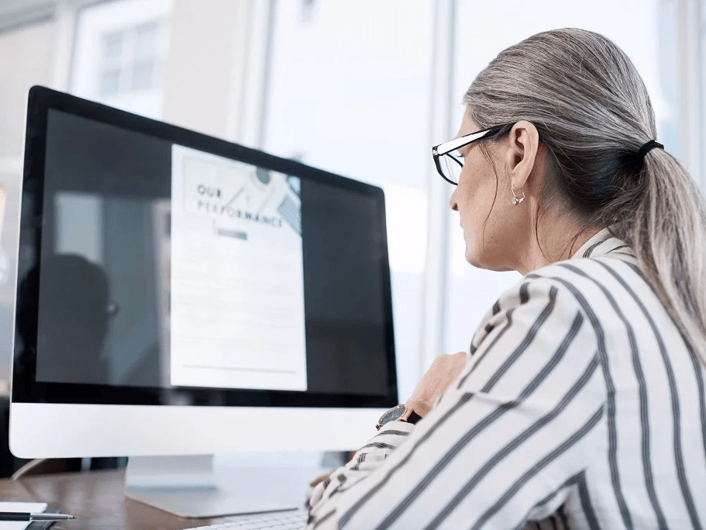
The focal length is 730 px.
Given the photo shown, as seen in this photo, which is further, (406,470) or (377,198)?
(377,198)

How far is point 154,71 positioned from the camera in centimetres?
422

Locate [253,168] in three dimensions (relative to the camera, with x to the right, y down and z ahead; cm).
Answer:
(-16, -16, 117)

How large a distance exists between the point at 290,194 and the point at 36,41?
4.16 m

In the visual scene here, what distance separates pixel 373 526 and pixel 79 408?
489 millimetres

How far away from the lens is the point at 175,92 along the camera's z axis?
138 inches

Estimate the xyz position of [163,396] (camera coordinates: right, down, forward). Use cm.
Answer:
(-26, 18, 99)

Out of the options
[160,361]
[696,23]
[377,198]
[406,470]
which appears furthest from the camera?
[696,23]

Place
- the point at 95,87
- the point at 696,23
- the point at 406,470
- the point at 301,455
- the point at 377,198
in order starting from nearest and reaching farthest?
the point at 406,470, the point at 377,198, the point at 301,455, the point at 696,23, the point at 95,87

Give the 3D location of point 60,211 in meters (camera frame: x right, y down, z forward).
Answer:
(-0.38, -0.07, 0.95)

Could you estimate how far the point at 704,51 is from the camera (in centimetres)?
252

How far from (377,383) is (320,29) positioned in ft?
8.58

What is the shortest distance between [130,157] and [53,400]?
360 mm

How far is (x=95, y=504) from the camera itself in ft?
3.04

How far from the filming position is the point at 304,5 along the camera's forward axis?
3566 mm

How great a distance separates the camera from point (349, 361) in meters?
1.23

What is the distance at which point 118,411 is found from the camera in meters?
0.94

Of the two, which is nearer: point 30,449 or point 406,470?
point 406,470

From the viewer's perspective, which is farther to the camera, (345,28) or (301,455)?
(345,28)

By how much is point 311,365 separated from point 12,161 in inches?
161

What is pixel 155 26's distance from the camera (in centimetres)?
421

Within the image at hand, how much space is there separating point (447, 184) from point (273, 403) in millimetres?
1971

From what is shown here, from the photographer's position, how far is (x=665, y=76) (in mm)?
2568
